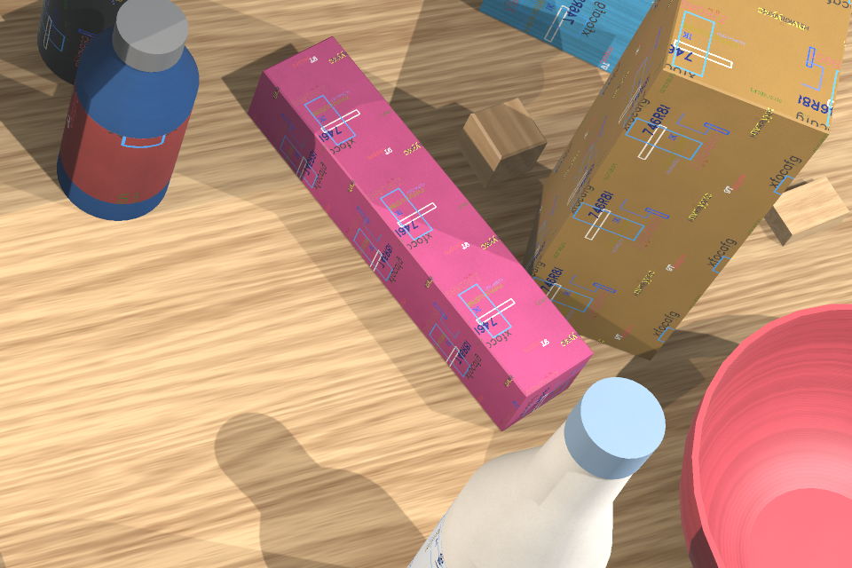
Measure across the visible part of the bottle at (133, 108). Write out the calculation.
True span ~ 5.1 cm
Edges: (72, 93), (187, 122)
Apparent span = sqrt((187 - 72)**2 + (122 - 93)**2) = 119 px
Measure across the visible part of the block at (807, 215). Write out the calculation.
True span ~ 2.6 cm
Edges: (796, 187), (814, 233)
Apparent span = sqrt((814 - 796)**2 + (233 - 187)**2) = 49 px
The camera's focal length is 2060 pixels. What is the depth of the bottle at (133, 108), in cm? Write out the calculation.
Distance = focal length * true span / apparent span = 2060 * 5.1 / 119 = 88.3 cm
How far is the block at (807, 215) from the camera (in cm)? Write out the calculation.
Distance = focal length * true span / apparent span = 2060 * 2.6 / 49 = 109.3 cm
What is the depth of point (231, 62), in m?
1.00
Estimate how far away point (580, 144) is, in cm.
94.3
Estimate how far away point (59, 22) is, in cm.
93.3
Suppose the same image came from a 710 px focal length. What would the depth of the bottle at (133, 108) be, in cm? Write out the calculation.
Distance = focal length * true span / apparent span = 710 * 5.1 / 119 = 30.4 cm
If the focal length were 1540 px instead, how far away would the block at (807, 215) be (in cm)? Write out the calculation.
Distance = focal length * true span / apparent span = 1540 * 2.6 / 49 = 81.7 cm
